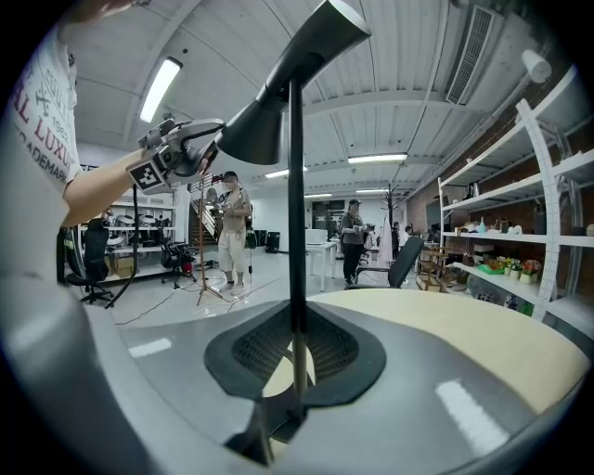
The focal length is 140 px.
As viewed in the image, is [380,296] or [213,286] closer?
[380,296]

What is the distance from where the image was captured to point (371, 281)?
2.637 meters

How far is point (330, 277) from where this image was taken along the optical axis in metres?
2.944

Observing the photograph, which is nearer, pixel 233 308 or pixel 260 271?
pixel 233 308

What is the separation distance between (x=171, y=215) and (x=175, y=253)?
4.360ft

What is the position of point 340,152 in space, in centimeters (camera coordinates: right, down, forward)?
(97.9, -198.1, 302.4)

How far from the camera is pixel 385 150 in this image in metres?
2.616

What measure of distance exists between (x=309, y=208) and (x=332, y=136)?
2.949 m

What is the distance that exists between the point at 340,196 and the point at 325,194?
556 mm

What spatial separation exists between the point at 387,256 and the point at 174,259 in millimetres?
3268

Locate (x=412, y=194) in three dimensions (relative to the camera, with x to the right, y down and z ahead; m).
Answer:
(4.217, -1.504, 4.282)

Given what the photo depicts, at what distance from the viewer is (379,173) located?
12.732 ft

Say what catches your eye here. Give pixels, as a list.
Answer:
- thin upright stem (294, 185)

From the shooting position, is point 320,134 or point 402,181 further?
point 402,181

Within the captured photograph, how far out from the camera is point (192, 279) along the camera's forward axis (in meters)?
2.208

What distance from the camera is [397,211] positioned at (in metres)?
4.759

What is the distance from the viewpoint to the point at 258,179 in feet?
15.405

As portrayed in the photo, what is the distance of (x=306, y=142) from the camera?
2677mm
